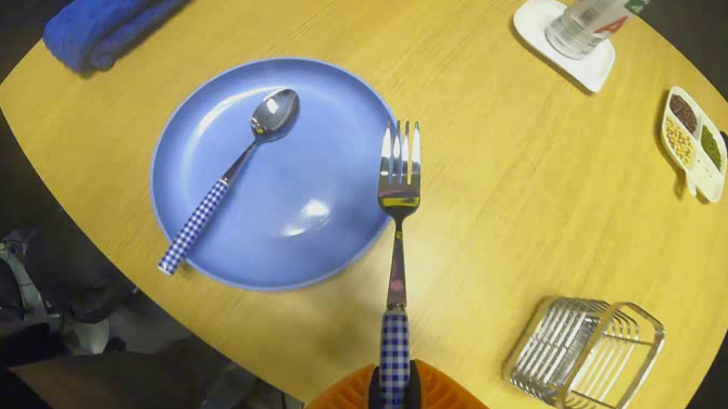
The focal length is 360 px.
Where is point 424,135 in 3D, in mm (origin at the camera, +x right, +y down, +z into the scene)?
(55, -76, 326)

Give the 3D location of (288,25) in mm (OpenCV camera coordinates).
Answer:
(-81, -211, 317)

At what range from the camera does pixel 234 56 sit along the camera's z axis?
12.04 inches

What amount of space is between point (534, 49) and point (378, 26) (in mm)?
190

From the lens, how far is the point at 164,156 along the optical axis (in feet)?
0.867

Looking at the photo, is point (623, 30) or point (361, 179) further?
point (623, 30)

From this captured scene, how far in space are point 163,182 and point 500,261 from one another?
306 mm

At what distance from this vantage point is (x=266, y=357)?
0.270 meters

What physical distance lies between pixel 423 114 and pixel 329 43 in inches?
4.94

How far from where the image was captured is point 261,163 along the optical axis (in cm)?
28.7

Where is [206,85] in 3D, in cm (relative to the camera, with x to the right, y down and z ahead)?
(-13.7, -12.0, 27.3)

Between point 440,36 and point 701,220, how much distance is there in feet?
1.591

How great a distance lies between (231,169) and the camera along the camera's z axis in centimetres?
26.9

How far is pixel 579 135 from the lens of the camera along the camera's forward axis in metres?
0.352

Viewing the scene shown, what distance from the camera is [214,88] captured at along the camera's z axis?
0.916 ft

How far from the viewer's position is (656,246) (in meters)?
0.335

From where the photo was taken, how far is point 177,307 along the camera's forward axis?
0.271 meters

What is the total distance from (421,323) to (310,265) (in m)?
0.113

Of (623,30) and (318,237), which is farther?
(623,30)

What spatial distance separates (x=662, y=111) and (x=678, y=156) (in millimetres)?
103
